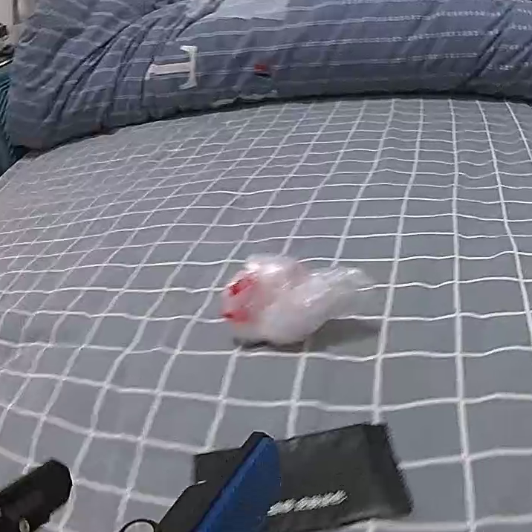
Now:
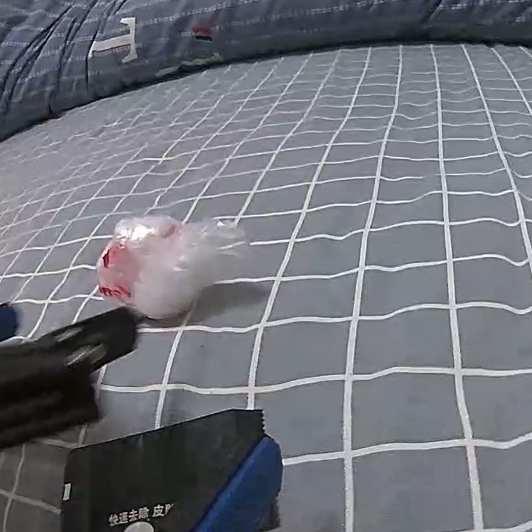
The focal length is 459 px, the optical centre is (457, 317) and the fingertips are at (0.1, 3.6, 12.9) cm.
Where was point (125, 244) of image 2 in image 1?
[256, 279]
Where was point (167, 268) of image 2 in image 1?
[297, 304]
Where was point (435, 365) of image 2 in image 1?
[526, 393]
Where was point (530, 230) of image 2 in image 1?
out of view
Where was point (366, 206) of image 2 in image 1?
[451, 259]
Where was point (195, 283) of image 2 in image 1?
[322, 318]
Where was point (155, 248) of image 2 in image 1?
[285, 285]
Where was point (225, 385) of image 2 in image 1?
[351, 404]
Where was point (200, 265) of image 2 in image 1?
[331, 304]
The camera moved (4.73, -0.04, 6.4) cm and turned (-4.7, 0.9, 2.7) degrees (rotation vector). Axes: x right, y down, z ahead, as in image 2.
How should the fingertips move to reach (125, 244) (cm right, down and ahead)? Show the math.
Match in image 1: (256, 279)
Lens distortion: too large to triangulate
Estimated depth ≈ 19.6 cm
Right of the camera ≈ -17.8 cm
Down from the camera ≈ -3.9 cm
From the fingertips = (right, down, depth) - fingertips = (-17.8, -3.9, 19.6) - (0.1, 3.6, 12.9) = (-17.9, -7.5, 6.7) cm
Is that point where the fingertips would close? no
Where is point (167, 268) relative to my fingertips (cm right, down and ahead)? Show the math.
Match in image 1: (297, 304)
Lens distortion: too large to triangulate
Estimated depth ≈ 20.1 cm
Right of the camera ≈ -15.0 cm
Down from the camera ≈ -2.5 cm
From the fingertips = (right, down, depth) - fingertips = (-15.0, -2.5, 20.1) - (0.1, 3.6, 12.9) = (-15.1, -6.1, 7.2) cm
Is that point where the fingertips would close? no
